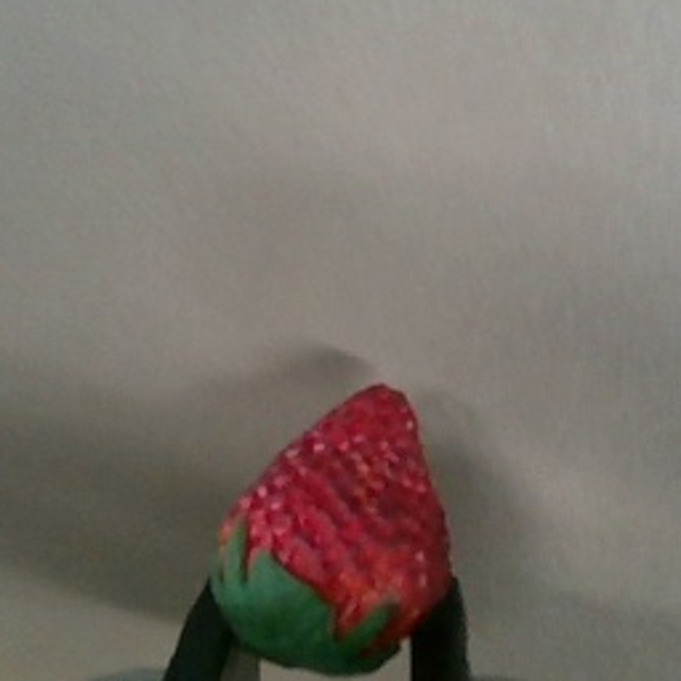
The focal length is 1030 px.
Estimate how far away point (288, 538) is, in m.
0.128
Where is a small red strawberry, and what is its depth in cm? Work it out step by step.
Position in the image: (331, 551)
Edge pixels: (252, 647), (424, 455)
Apparent size = √((424 - 252)² + (647 - 455)²) = 258 px
Physical size ≈ 3.3 cm
Distance from the camera = focal length × physical size / apparent size = 1030 × 3.3 / 258 = 13.2 cm
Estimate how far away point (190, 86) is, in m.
0.149
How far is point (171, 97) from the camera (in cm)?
14.9
